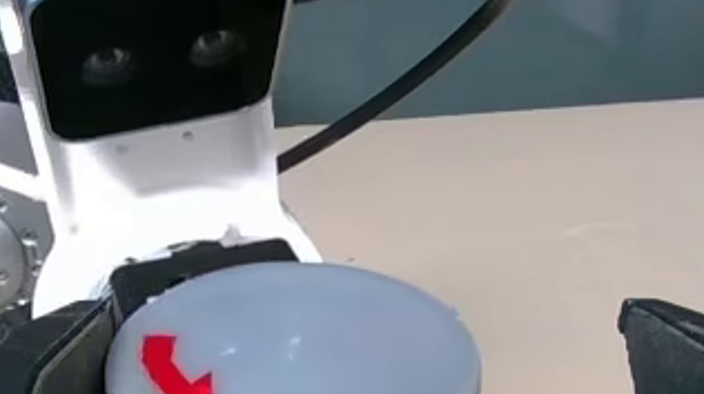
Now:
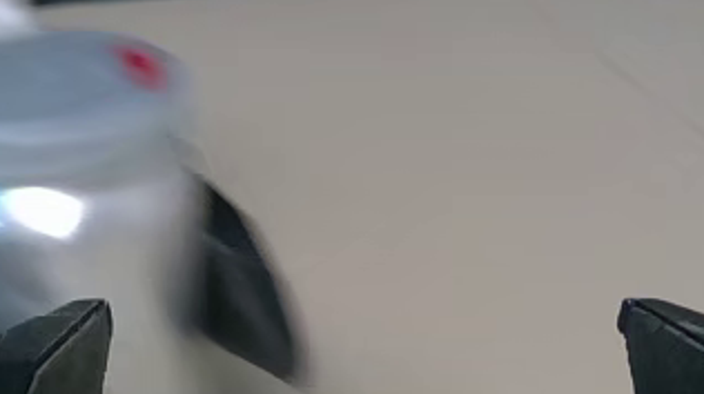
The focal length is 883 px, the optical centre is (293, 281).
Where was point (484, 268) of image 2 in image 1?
out of view
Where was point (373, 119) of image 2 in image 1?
[617, 269]
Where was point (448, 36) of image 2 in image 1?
[703, 178]
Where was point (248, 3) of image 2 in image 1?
[480, 134]
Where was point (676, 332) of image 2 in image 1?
on the gripper
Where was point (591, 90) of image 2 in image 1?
out of view
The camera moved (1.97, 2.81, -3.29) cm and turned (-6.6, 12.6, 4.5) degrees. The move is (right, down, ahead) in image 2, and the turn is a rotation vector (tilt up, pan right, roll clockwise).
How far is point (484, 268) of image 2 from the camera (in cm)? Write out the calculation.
Same point in image 1: out of view, so can't triangulate
Estimated depth ≈ 45.6 cm
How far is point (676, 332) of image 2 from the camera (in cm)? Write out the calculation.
Same point in image 1: it moves with the camera, so can't triangulate
Estimated depth ≈ 10.9 cm
